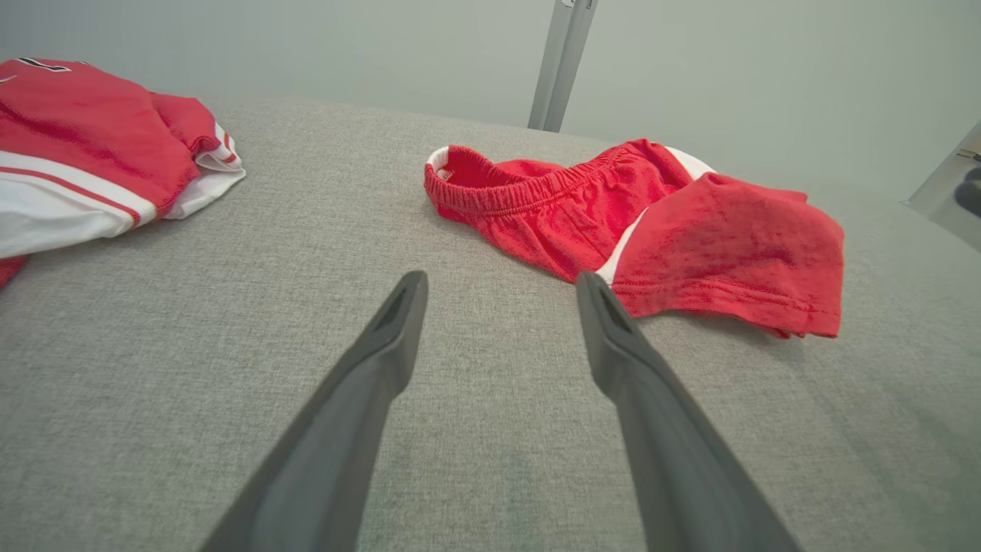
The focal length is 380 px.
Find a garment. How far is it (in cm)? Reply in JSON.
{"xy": [707, 244], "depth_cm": 19.4}
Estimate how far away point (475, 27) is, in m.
0.613
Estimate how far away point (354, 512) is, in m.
0.065
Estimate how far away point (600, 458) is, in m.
0.156
